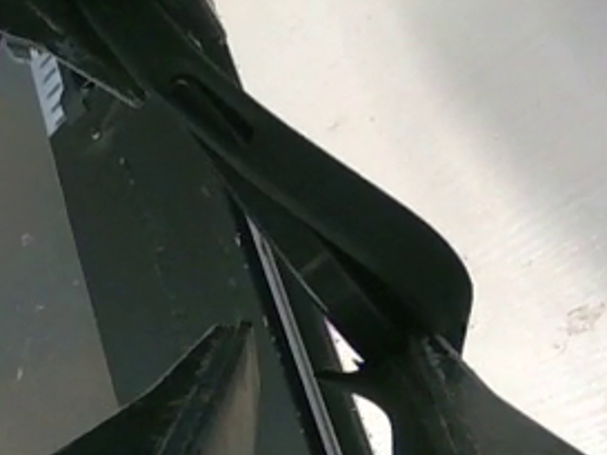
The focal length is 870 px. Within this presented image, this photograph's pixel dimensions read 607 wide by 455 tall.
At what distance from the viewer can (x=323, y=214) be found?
0.146 m

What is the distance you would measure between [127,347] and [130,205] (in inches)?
3.20

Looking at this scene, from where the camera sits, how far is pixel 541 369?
329 mm

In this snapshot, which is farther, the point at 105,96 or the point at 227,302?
the point at 105,96

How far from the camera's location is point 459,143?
14.09 inches

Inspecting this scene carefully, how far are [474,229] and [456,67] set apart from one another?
0.068 metres

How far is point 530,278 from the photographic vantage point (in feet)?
1.095

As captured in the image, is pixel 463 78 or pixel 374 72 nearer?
pixel 463 78

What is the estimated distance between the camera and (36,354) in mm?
560

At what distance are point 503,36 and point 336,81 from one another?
86 mm

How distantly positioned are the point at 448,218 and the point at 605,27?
97 mm

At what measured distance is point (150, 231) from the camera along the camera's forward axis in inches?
19.17

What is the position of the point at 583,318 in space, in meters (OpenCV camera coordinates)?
(0.104, 0.034, 0.319)

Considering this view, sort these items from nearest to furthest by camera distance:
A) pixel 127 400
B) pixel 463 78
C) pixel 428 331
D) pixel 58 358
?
pixel 428 331 < pixel 463 78 < pixel 127 400 < pixel 58 358

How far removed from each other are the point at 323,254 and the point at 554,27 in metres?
0.222

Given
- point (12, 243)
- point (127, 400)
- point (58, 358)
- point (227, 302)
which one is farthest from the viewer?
point (12, 243)

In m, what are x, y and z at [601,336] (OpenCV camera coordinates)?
(0.109, 0.040, 0.314)

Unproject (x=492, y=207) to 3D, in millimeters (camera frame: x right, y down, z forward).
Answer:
(76, -8, 346)

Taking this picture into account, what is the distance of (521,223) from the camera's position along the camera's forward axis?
0.338 metres

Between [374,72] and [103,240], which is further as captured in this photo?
[103,240]

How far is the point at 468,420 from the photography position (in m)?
0.096

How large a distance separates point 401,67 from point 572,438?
170 mm

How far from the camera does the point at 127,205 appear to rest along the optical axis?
50.1 cm
